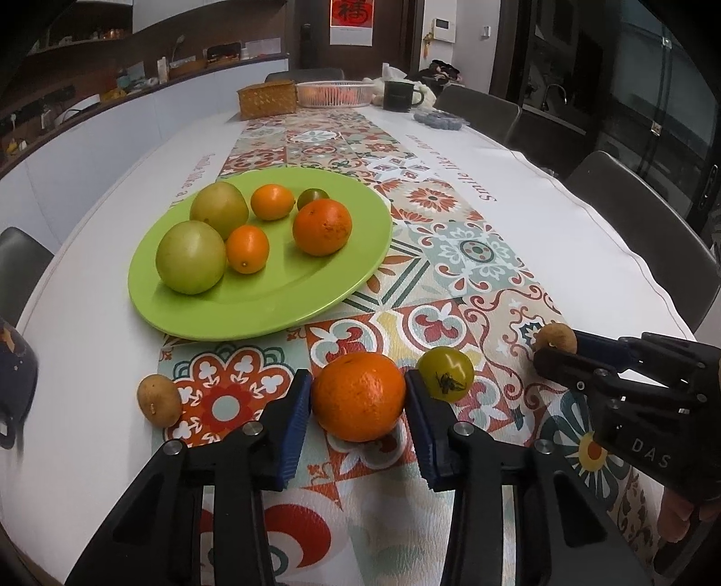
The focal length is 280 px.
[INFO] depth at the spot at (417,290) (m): 0.186
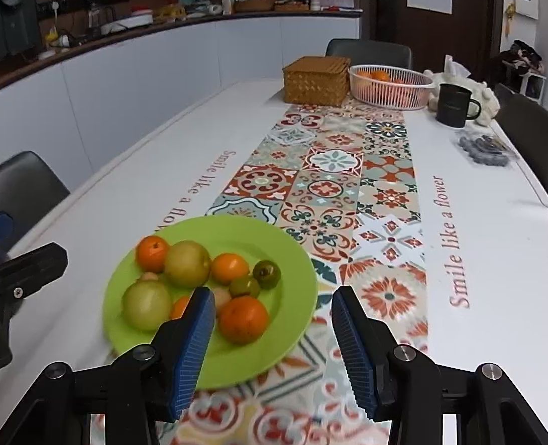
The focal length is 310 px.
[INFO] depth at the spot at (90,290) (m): 0.319
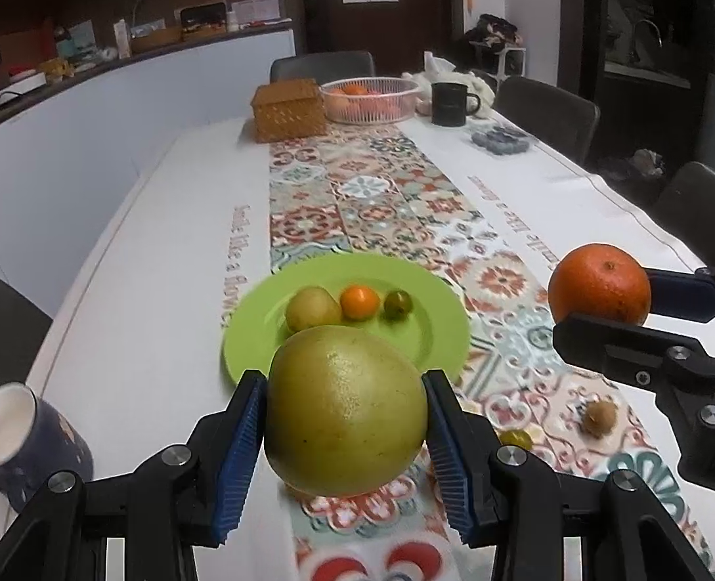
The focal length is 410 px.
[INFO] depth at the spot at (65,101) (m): 1.080
